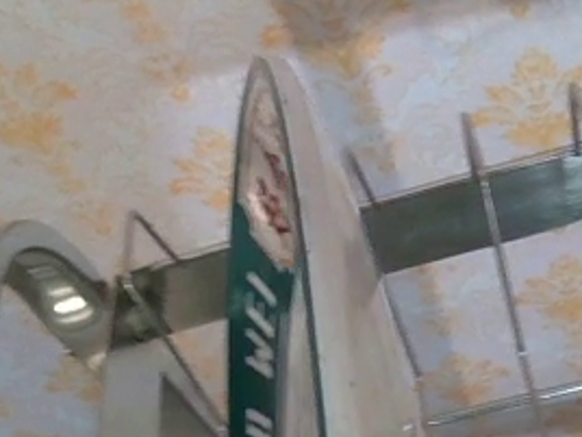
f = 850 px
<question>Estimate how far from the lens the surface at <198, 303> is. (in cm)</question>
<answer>About 25.6 cm from the camera.</answer>
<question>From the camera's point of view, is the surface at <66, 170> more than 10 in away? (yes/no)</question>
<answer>yes</answer>
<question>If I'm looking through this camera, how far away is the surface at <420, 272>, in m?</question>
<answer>Looks like 0.437 m.</answer>
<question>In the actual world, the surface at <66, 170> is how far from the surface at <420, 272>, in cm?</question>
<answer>About 17.7 cm.</answer>
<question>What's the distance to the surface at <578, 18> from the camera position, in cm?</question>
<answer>The depth is 33.1 cm.</answer>
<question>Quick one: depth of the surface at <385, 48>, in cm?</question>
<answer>Estimated at 34.9 cm.</answer>
